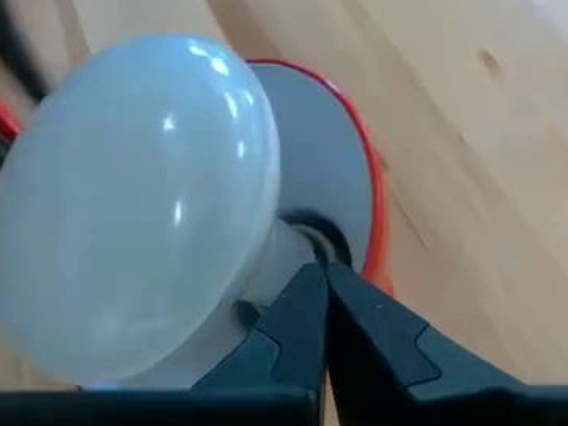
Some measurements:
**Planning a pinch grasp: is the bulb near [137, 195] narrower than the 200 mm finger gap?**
yes

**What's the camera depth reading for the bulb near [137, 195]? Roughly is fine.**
122 mm

